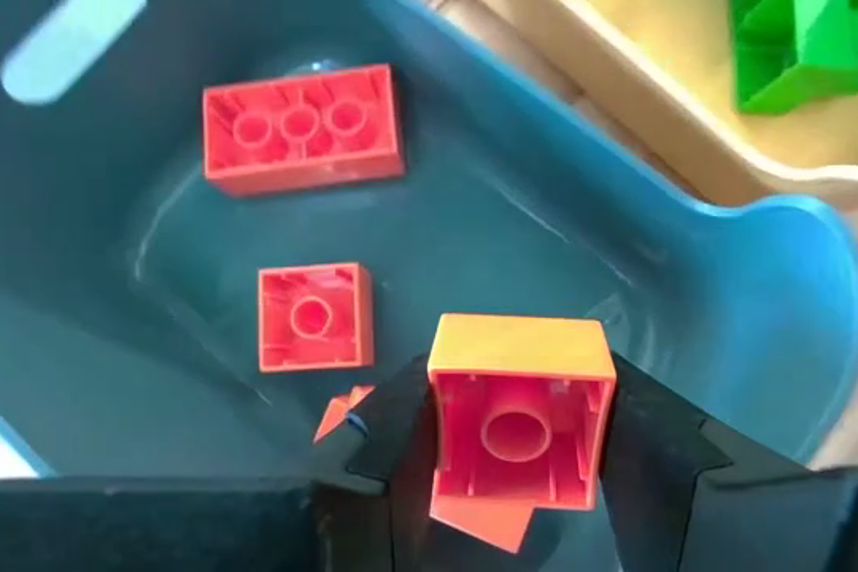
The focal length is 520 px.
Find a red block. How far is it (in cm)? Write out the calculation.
Location: (301, 129)
Opposite edges: (206, 144), (396, 119)
Size in the image = sqrt((396 - 206)**2 + (144 - 119)**2) = 192 px
Physical size ~ 6.5 cm
Distance from the camera = focal length * physical size / size in the image = 520 * 6.5 / 192 = 17.6 cm
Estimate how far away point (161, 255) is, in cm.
18.6
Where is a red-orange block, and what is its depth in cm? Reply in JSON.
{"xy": [520, 371], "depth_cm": 8.5}
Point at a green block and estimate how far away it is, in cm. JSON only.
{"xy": [814, 45], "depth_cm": 15.7}
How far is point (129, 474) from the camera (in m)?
0.116
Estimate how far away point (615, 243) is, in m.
0.175
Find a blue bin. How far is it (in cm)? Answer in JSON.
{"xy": [531, 223], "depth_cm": 18.4}
